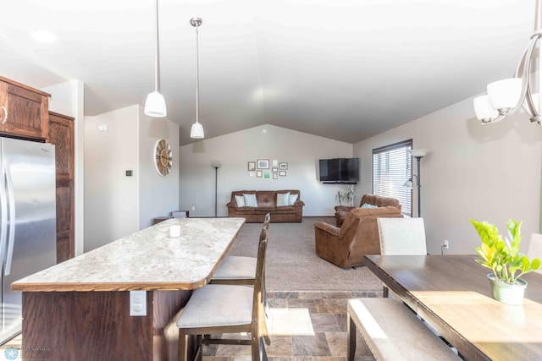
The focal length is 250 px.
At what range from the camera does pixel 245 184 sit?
811 centimetres

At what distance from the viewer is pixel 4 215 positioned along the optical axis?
1905 millimetres

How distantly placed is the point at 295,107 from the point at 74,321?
5211 mm

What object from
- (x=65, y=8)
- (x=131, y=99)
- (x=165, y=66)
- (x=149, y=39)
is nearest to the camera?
(x=65, y=8)

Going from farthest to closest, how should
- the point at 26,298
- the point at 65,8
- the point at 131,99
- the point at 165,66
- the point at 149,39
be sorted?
the point at 131,99
the point at 165,66
the point at 149,39
the point at 65,8
the point at 26,298

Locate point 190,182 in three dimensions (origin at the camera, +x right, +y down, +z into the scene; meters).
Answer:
(-2.60, 0.05, 8.09)

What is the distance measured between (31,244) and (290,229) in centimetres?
481

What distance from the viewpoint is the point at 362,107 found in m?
4.63

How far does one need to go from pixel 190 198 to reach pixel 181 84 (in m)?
5.00

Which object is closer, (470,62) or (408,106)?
(470,62)

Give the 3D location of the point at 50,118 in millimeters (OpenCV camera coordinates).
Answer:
(-2350, -659, 2686)

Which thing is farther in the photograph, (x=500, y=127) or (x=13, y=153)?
(x=500, y=127)

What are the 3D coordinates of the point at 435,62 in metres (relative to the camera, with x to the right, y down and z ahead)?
(1.75, -1.25, 2.68)

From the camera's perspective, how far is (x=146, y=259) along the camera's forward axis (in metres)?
1.32

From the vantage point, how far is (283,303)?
2625 mm

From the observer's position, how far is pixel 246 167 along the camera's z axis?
812cm

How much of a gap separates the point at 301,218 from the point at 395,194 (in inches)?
106

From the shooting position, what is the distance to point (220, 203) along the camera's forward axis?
26.5 feet

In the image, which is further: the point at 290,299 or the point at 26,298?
the point at 290,299

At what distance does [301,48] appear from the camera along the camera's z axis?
2.95 metres

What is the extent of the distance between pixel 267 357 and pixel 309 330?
1.71ft

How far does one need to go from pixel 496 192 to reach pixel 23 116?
188 inches

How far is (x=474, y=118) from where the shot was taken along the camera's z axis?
10.4 feet
